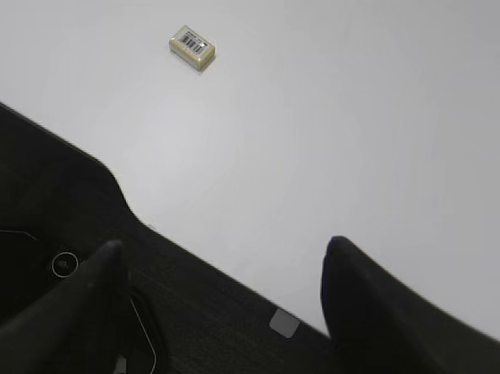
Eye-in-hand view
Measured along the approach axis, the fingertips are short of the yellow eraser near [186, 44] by 24.5 centimetres.
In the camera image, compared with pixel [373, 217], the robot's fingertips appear lower.
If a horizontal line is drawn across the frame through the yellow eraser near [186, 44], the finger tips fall below it.
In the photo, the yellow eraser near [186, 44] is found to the left of the gripper.
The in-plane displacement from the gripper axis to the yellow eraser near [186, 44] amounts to 2.8 centimetres left and 4.0 centimetres up.
